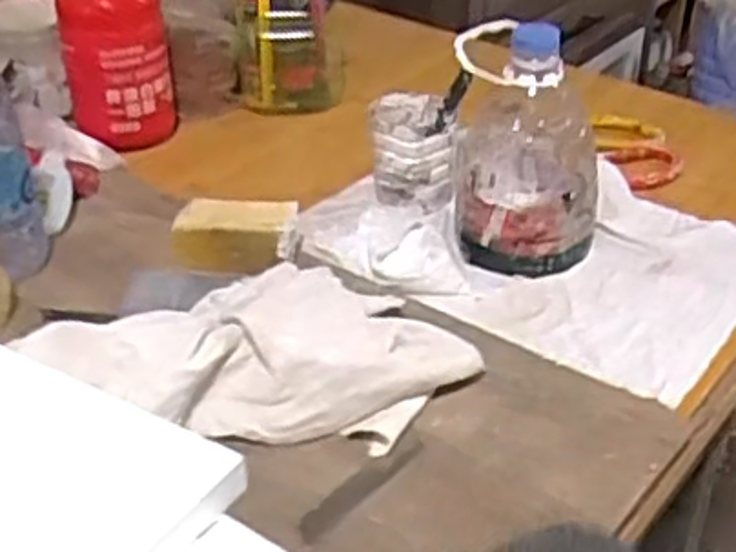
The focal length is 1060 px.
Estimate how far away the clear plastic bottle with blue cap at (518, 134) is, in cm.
75.6
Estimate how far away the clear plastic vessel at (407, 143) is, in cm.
82.6
